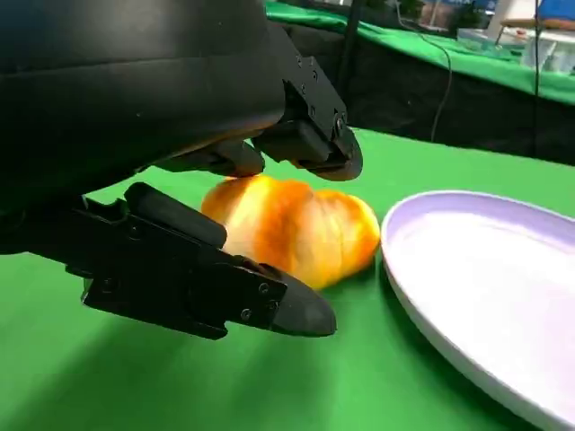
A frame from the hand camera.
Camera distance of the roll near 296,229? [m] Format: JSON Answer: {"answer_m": 0.155}
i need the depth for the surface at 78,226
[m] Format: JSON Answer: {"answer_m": 0.075}
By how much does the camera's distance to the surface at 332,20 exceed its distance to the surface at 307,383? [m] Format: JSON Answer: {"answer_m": 0.627}
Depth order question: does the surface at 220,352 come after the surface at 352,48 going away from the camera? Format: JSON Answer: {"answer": false}
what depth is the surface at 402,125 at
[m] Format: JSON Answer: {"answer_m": 0.808}
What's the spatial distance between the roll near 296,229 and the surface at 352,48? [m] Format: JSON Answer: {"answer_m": 0.704}
